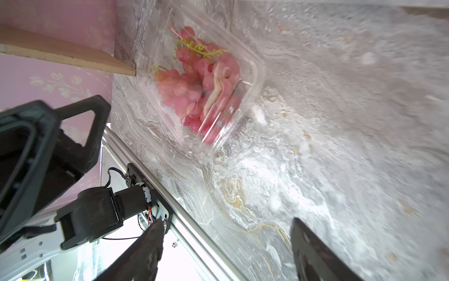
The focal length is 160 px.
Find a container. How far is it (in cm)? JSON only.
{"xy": [200, 101], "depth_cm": 20.5}
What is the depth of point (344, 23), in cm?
14.8
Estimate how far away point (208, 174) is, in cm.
27.3
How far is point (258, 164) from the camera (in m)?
0.216
